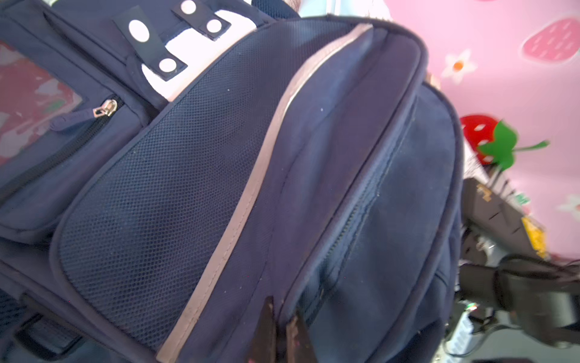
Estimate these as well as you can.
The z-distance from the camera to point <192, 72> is 19.5 centimeters.
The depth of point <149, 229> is 13.5 centimeters.
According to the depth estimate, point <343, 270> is 9.7 centimeters from the camera.
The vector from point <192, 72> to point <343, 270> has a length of 20.7 centimeters.
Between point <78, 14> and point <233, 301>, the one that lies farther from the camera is point <78, 14>.
